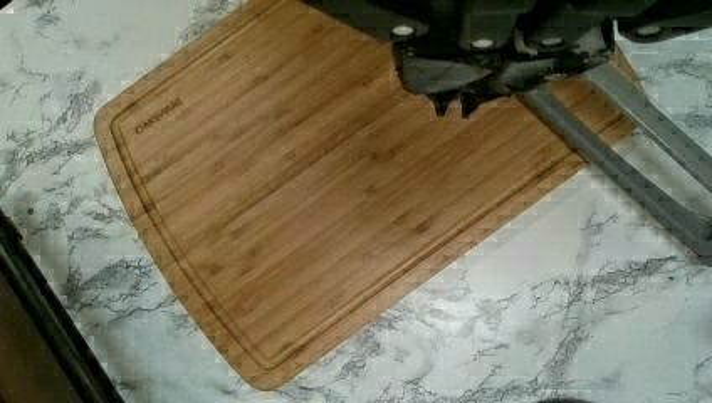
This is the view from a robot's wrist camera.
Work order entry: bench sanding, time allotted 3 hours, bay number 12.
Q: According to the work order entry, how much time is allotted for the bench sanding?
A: The time allotted is 3 hours.
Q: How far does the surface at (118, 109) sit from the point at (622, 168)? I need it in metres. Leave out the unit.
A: 0.436
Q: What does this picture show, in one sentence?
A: It shows a wooden cutting board on a marble-patterned surface, seen from above with part of a dark gripper in view.
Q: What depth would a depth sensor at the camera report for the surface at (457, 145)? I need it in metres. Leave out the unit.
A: 0.431
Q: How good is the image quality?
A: The image is somewhat soft, with blocky compression artifacts visible.
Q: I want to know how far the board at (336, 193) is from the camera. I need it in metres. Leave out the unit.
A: 0.436
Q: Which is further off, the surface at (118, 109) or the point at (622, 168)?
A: surface at (118, 109)
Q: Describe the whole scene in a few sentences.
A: A wooden cutting board with a groove around its edge lies at an angle on a white surface with grey marble veining. Black gripper parts reach in from the top, and grey bars extend toward the right side. A dark edge or strip is visible at the lower left.
